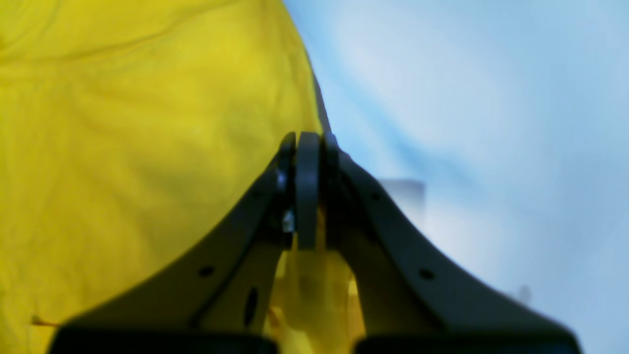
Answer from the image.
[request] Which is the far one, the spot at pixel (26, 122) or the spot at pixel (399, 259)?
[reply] The spot at pixel (26, 122) is farther.
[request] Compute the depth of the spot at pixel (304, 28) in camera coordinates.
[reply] 13.9 cm or so.
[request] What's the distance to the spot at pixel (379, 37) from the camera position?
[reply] Roughly 13.6 cm.
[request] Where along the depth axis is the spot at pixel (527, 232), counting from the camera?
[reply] The camera is 13.8 cm from the spot at pixel (527, 232).
